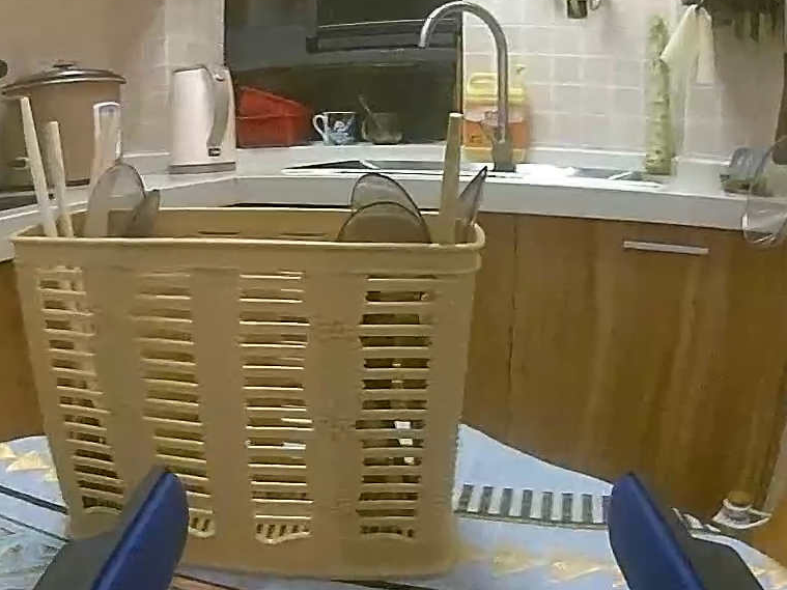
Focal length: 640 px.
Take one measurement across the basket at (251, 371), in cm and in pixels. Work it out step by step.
Real size ≈ 16.4 cm
Opposite edges: (247, 208), (267, 573)
Size in pixels = √((267 - 247)² + (573 - 208)²) = 366 px
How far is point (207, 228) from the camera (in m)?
0.286
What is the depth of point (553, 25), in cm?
144.7
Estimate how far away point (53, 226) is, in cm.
25.2
